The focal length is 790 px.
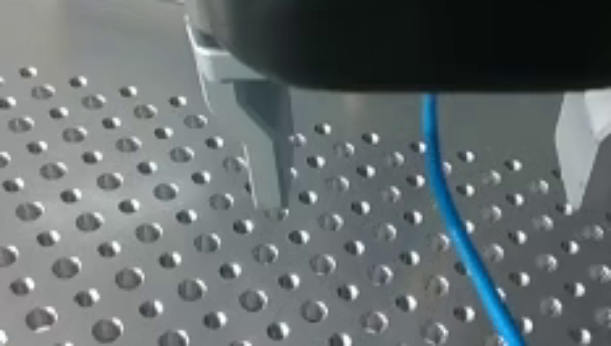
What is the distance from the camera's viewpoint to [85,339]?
246 mm

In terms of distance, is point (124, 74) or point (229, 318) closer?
point (229, 318)

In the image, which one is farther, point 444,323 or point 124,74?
point 124,74

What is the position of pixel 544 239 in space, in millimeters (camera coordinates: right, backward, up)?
(89, -293, -25)

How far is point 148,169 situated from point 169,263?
4.5 centimetres

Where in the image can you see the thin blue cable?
[468, 258]

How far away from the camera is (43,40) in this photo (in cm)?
34.6

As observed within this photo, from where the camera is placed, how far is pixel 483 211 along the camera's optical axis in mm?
305

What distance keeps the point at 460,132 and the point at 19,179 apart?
0.17m

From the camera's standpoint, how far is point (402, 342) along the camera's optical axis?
0.837ft

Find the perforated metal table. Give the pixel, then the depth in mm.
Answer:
[3,271], 261 mm

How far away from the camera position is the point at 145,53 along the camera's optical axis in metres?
0.35

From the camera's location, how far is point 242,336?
0.825 ft

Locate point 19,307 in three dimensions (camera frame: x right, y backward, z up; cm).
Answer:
(-8.6, -25.2, -4.1)

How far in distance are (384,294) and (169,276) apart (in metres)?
0.07

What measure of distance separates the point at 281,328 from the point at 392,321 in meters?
0.04

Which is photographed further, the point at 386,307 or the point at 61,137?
the point at 61,137

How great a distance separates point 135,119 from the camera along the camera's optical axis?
31.7cm

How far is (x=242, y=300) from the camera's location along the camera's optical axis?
0.865 feet
